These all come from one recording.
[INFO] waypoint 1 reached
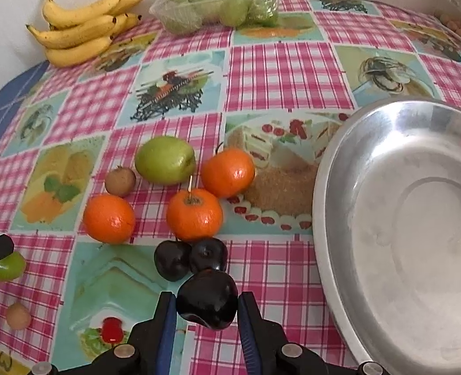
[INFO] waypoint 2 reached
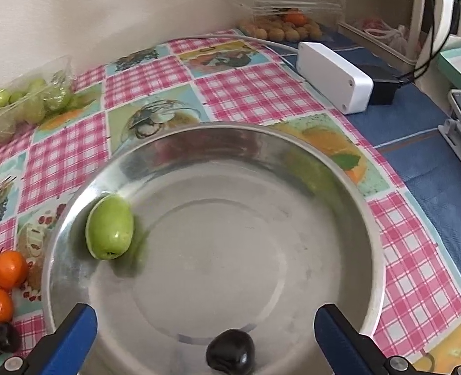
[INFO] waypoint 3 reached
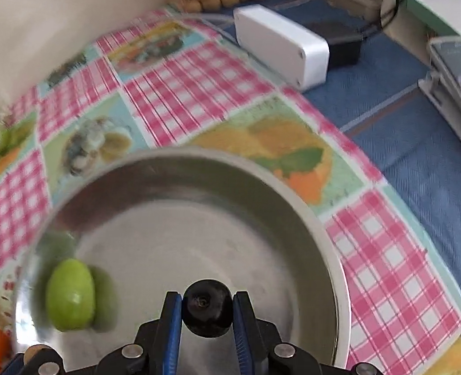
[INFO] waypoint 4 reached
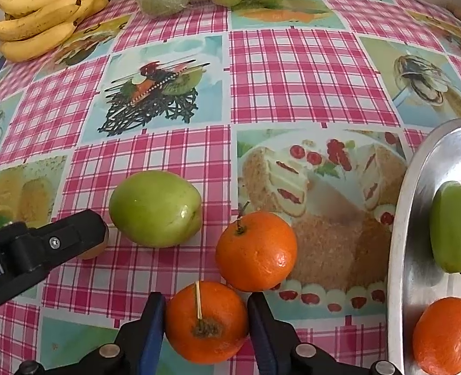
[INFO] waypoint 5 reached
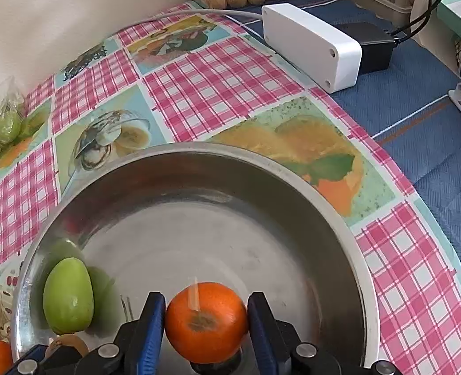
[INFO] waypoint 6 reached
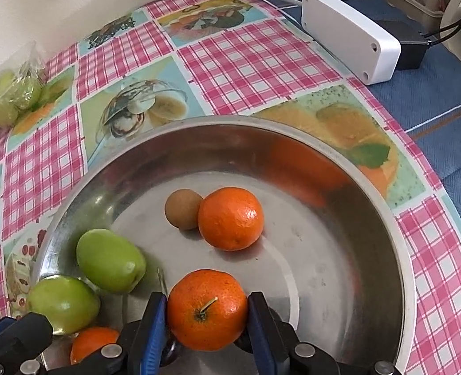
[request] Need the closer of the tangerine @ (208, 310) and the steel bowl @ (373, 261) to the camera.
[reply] The tangerine
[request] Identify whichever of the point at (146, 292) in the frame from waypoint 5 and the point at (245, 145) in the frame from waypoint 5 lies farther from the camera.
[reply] The point at (245, 145) in the frame from waypoint 5
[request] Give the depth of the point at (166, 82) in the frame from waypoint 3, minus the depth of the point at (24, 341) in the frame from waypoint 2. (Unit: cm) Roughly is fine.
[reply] 12 cm
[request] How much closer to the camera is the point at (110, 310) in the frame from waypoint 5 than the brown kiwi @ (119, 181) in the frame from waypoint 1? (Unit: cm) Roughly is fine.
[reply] 5 cm
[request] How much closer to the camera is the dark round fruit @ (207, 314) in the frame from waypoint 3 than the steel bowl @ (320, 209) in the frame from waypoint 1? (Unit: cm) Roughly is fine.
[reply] 4 cm
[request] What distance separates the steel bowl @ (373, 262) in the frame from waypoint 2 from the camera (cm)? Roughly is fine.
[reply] 14 cm
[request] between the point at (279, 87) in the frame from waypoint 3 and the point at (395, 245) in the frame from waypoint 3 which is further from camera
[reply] The point at (279, 87) in the frame from waypoint 3
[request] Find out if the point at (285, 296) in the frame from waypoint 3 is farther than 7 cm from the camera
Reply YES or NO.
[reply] YES
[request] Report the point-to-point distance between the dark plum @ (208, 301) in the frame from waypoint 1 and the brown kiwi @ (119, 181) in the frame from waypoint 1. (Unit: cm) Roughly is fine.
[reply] 14 cm
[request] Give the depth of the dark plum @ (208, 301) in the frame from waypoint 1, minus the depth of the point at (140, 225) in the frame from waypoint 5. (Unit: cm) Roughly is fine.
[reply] -8 cm
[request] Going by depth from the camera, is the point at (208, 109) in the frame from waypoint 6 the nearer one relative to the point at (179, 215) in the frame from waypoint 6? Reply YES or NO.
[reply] NO
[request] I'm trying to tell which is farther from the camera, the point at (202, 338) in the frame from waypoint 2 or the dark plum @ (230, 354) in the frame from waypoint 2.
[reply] The point at (202, 338) in the frame from waypoint 2
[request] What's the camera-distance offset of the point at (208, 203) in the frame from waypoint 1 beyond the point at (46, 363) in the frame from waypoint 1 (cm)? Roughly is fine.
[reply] 12 cm
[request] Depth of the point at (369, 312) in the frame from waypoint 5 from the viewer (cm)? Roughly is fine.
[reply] 10 cm
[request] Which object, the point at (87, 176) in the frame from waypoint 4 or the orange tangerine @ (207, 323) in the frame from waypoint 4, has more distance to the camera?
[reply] The point at (87, 176) in the frame from waypoint 4
